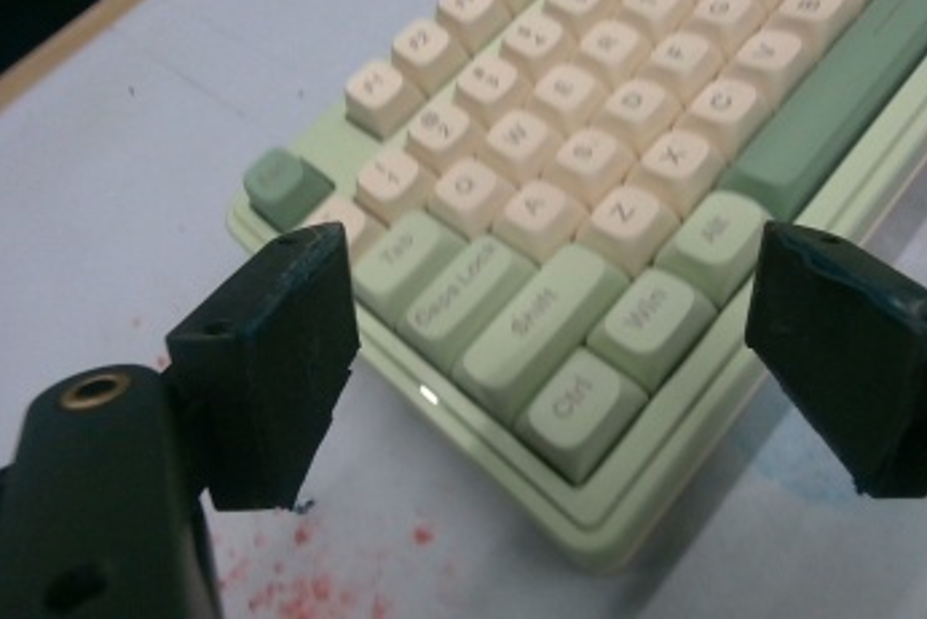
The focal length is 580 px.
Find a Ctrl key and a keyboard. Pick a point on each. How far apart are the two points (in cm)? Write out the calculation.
Ctrl key: pixel (572, 424), depth ≈ 11.0 cm
Keyboard: pixel (563, 148), depth ≈ 14.2 cm
Gap across the image ≈ 6.0 cm
Depth gap = 14.2 − 11.0 = 3.2 cm
Straight-line distance = √(gap across the image² + depth gap²) = √(6.0² + 3.2²) = 6.8 cm
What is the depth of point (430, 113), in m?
0.154
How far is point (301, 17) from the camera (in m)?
0.267
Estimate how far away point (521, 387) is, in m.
0.117
